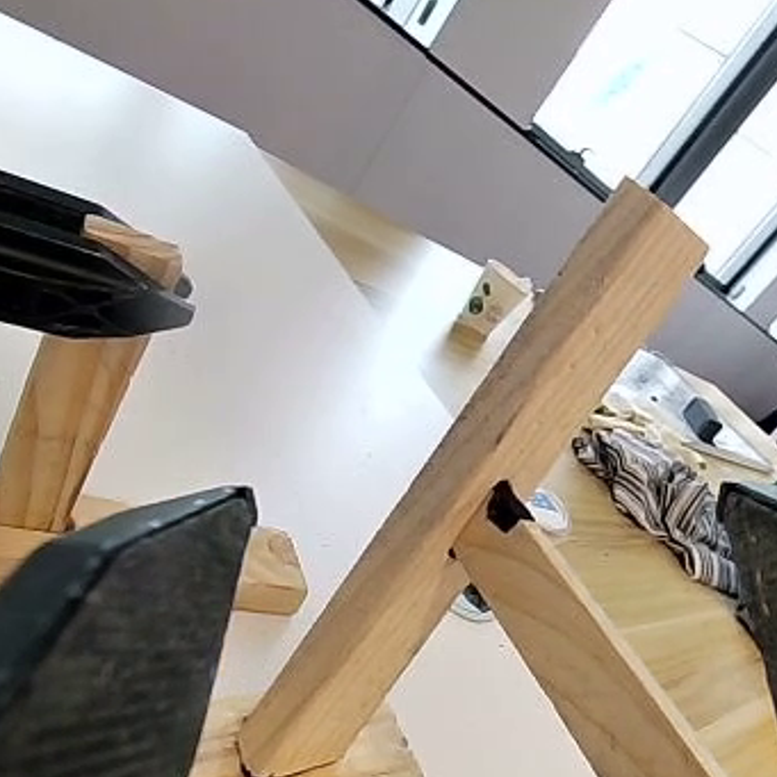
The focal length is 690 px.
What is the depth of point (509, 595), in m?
0.195
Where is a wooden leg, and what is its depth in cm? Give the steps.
Location: (616, 288)
Opposite edges: (272, 776), (669, 212)
Apparent size = sqrt((669 - 272)**2 + (776 - 212)**2) = 690 px
Actual size ~ 20.5 cm
Depth = focal length * actual size / apparent size = 690 * 20.5 / 690 = 20.5 cm
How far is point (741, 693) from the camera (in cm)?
56.3
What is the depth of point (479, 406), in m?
0.199
